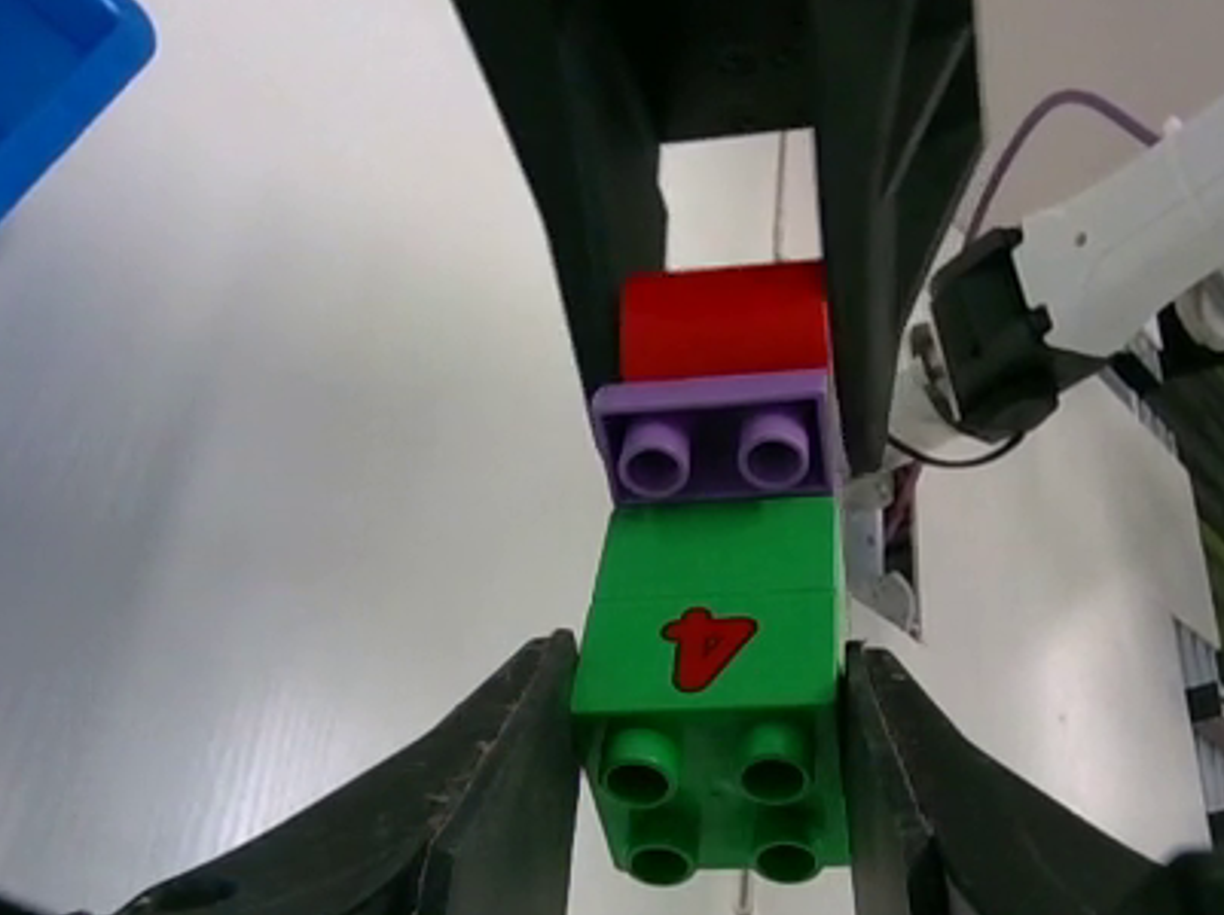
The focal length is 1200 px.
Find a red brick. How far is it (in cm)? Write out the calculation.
Position in the image: (718, 324)
Opposite edges: (621, 327), (825, 314)
Span in pixels = sqrt((825 - 621)**2 + (327 - 314)**2) = 204 px
Real span ~ 3.0 cm
Distance = focal length * real span / span in pixels = 1200 * 3.0 / 204 = 17.6 cm
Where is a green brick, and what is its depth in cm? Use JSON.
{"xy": [715, 709], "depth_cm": 13.6}
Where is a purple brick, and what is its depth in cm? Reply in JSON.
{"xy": [718, 437], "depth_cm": 16.3}
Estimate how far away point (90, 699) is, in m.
0.328
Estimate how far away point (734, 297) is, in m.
0.176
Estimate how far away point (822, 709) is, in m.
0.135
